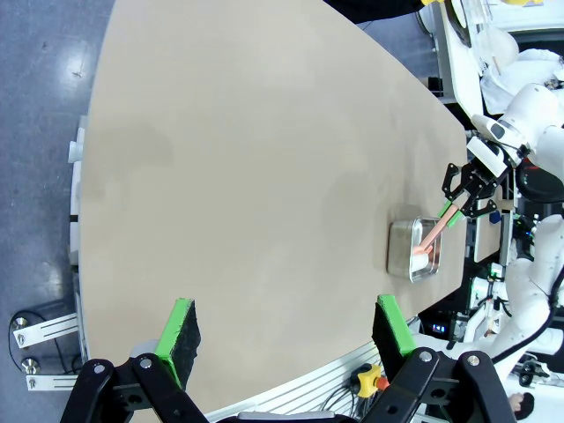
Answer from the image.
Which lies at a shorter distance from the camera: the pan at pixel (402, 256) or the table at pixel (247, 176)?
The table is closest.

How much distance separates the camera from the point at (256, 187)? Answer in cm.
The camera is 36.8cm from the point at (256, 187).

Quick one: depth of the point at (493, 99)? Answer in cm.
Roughly 140.1cm.

How far from the point at (520, 381) is the table at pixel (247, 176)? Answer in cm.
Looks like 210.0cm.

Of the point at (411, 300) and the point at (307, 258), which one is farther from the camera?
The point at (411, 300), by depth.

